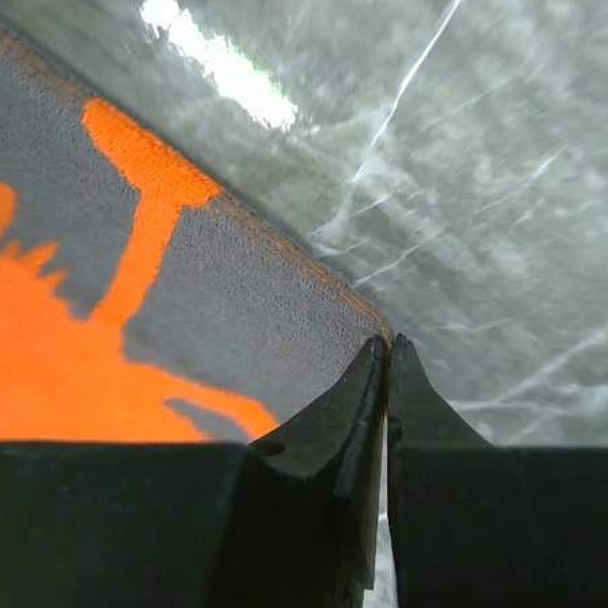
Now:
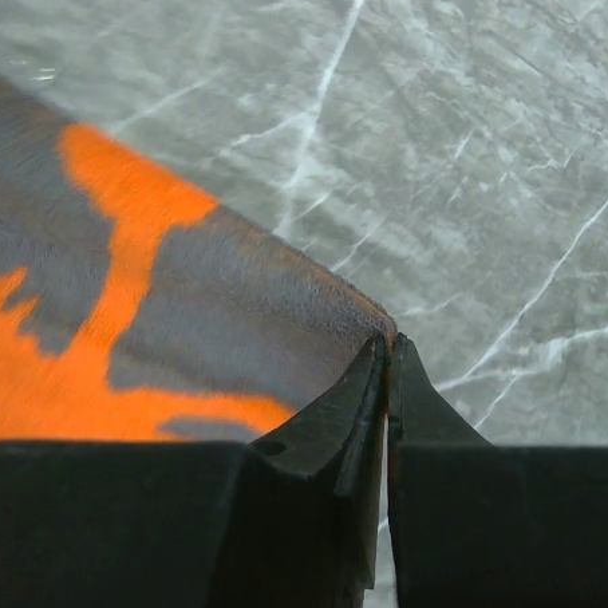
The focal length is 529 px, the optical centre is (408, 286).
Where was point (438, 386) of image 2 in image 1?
[461, 404]
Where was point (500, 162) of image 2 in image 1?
[585, 188]
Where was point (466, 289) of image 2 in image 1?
[516, 316]
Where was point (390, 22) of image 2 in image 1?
[491, 20]
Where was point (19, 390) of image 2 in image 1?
[89, 324]
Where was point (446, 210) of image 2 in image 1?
[512, 231]
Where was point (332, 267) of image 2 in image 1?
[377, 269]
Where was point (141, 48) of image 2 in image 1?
[231, 30]
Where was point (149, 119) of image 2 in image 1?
[227, 101]
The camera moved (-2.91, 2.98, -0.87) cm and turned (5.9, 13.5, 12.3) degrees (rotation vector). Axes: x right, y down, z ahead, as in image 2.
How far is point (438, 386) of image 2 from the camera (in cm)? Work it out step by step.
In image 1: (461, 404)
Lens distortion: small
Without the rotation = (461, 404) rotated by (-5.9, -13.5, -12.3) degrees = (367, 461)
Parallax in y = 461 - 386 = 75 px
Pixels from centre = 461 - 286 = 175 px
Depth = (focal length × move down - pixels from centre × move ahead) / parallax = (529 × 2.98 - 175 × (-0.87)) / 75 = (1576.42 - (-152.25)) / 75 = 1728.67 / 75 = 23.0 cm
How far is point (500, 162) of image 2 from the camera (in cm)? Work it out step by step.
In image 1: (585, 188)
Lens distortion: small
Without the rotation = (585, 188) rotated by (-5.9, -13.5, -12.3) degrees = (436, 226)
Parallax in x = 436 - 500 = -64 px
Pixels from centre = 436 - 408 = 28 px
Depth = (focal length × move right - pixels from centre × move ahead) / parallax = (529 × (-2.91) - 28 × (-0.87)) / (-64) = (-1539.39 - (-24.36)) / (-64) = -1515.03 / (-64) = 23.7 cm
